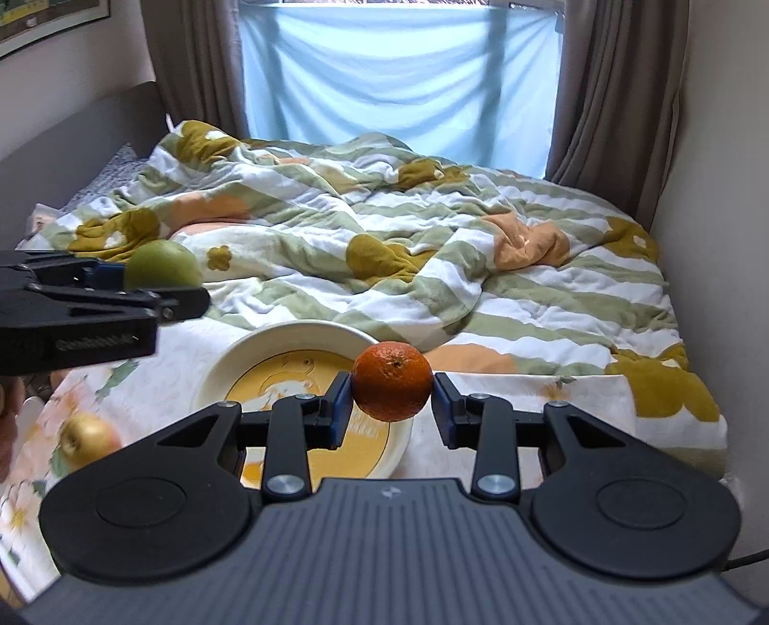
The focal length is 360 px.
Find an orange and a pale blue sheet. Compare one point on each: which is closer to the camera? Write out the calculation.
Orange: at (390, 374), depth ≈ 13.0 cm
Pale blue sheet: at (463, 83), depth ≈ 115.5 cm
Comparison: 13.0 < 115.5
Answer: orange
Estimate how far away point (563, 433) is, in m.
0.072
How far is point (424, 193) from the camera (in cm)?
97.8
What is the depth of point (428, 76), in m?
1.169
